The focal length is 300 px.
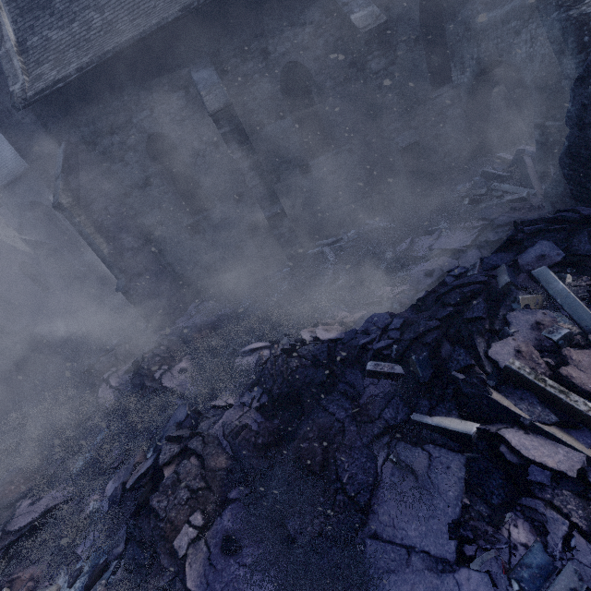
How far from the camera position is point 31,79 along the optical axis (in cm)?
747

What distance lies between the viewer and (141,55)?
25.2 ft

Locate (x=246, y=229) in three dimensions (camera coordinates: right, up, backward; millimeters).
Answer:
(-1691, 2261, -10117)

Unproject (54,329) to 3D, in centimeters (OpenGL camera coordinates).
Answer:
(-1252, -175, -1532)

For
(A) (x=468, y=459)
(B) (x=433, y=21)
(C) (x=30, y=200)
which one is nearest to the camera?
(A) (x=468, y=459)

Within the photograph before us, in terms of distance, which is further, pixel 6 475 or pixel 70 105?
pixel 70 105

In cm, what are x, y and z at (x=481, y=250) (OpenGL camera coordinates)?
(371, 89, -589)

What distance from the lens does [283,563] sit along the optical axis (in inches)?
129

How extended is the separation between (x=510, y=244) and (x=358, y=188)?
561cm

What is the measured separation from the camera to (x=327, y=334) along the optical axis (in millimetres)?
5703

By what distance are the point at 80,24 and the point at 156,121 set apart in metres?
2.69

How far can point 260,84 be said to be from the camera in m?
8.34

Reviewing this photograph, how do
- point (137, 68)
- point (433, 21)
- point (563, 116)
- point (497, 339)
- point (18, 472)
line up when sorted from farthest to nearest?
point (433, 21)
point (137, 68)
point (18, 472)
point (563, 116)
point (497, 339)

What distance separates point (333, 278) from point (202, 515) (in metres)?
5.87

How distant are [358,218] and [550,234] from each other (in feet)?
20.2

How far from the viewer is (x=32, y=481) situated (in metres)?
6.48

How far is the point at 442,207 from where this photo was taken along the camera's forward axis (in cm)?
841

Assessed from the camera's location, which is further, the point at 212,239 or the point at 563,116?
the point at 212,239

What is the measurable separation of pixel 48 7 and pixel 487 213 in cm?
1239

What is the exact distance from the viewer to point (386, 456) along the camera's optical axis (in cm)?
373

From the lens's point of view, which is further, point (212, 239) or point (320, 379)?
point (212, 239)

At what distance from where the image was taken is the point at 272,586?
10.3 feet

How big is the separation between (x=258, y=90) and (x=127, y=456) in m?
9.73
